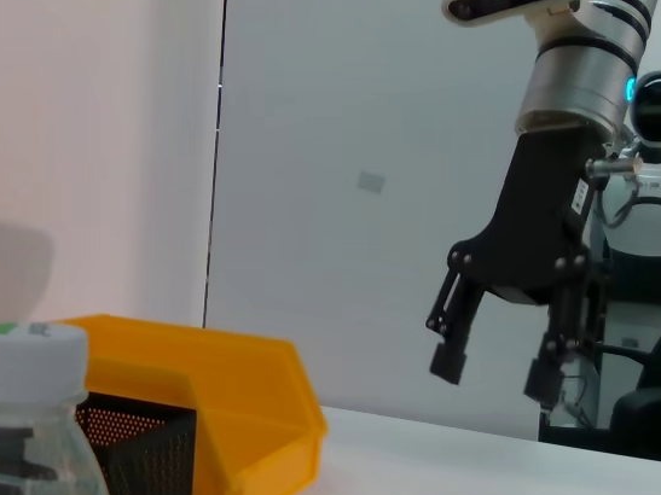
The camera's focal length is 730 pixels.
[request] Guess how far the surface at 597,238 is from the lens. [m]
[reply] 2.296 m
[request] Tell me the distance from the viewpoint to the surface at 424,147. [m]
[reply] 0.799 m
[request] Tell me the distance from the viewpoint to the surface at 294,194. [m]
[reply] 0.841 m
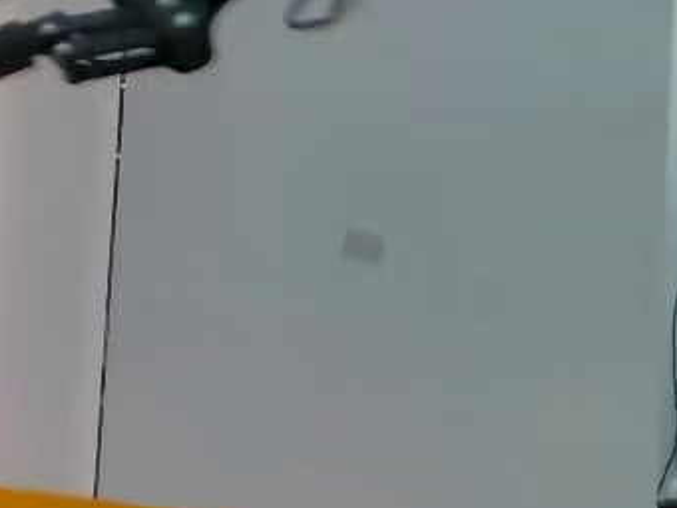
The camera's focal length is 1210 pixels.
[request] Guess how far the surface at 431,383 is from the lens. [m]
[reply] 0.826 m
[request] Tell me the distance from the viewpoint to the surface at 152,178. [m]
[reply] 0.881 m
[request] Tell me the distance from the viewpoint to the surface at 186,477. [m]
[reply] 0.867 m
